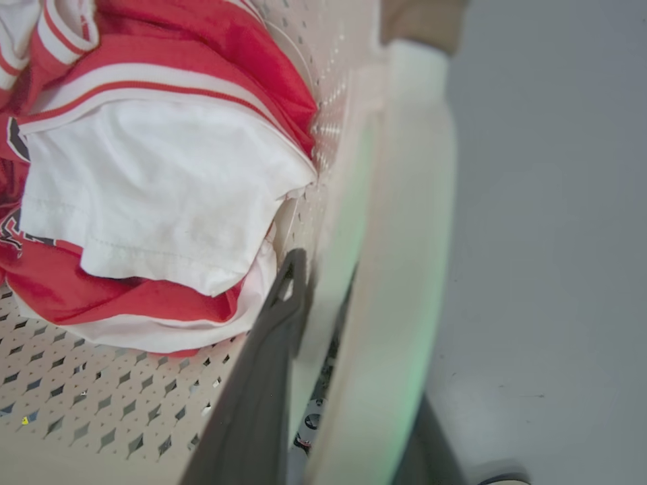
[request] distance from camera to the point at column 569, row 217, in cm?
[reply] 20.6 centimetres
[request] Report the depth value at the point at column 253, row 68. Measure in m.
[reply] 0.169 metres
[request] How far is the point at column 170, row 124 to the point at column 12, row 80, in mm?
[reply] 66 millimetres
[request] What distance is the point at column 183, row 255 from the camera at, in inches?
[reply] 6.5 inches
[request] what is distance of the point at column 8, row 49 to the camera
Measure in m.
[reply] 0.126 metres
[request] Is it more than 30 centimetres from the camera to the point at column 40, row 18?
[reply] No
